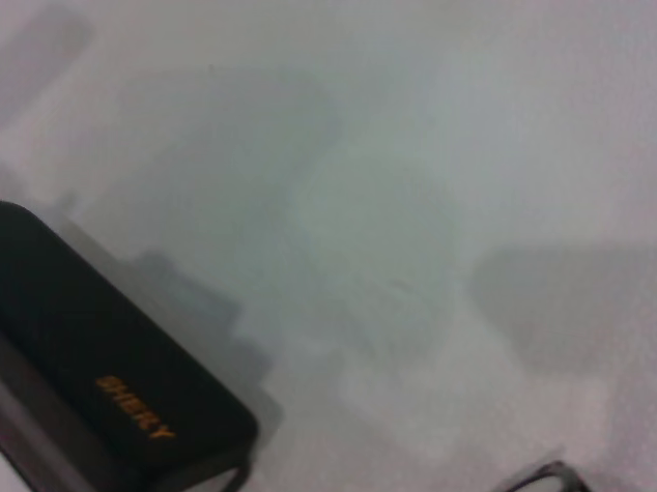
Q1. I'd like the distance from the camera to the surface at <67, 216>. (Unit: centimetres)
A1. 30.2 cm

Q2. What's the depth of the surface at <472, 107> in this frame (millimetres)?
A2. 289 mm

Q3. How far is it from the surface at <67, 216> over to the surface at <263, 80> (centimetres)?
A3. 11.5 cm

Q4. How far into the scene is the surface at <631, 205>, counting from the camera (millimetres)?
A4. 258 mm

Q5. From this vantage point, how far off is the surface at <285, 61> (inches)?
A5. 12.5 in

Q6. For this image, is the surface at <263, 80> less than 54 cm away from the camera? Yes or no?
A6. yes

